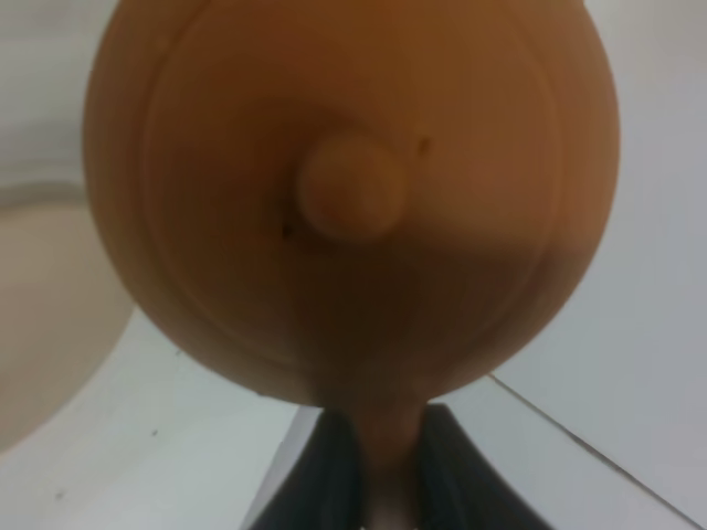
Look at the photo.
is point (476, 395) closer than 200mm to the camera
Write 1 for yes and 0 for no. 0
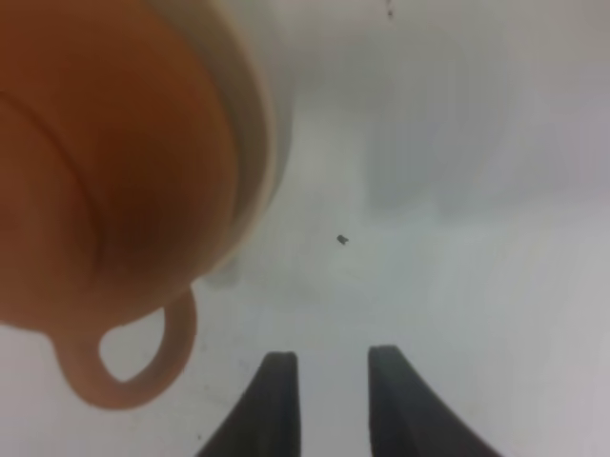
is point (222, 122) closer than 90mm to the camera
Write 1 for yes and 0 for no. 0
